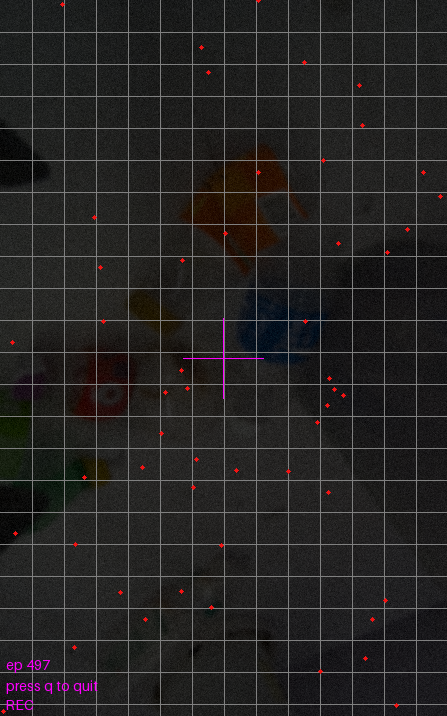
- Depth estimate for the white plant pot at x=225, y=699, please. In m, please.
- 0.485 meters
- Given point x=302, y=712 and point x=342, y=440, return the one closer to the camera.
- Point x=342, y=440
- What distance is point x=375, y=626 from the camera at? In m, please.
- 0.695 meters
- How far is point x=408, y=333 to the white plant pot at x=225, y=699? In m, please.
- 0.471 meters
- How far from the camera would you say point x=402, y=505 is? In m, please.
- 0.248 meters
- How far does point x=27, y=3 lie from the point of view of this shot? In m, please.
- 0.236 meters
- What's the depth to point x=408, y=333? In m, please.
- 0.267 meters
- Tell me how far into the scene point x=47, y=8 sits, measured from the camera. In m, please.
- 0.239 meters
